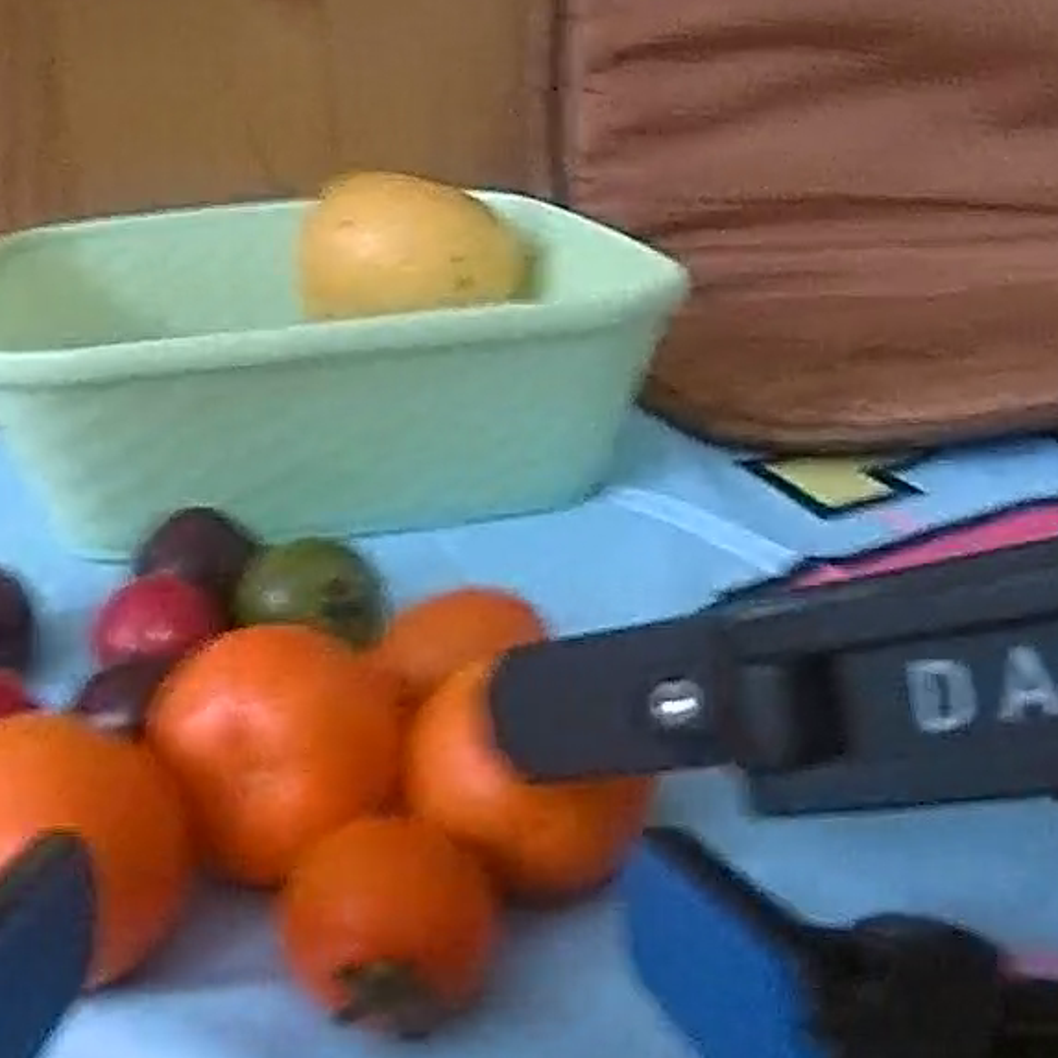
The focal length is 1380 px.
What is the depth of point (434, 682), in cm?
22.3
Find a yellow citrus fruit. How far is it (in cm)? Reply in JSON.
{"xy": [414, 246], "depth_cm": 37.8}
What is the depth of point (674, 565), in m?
0.292
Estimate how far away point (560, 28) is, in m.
0.435
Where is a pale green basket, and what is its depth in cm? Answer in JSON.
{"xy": [312, 418], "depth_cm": 29.0}
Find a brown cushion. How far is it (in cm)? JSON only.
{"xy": [922, 67], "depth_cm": 46.0}
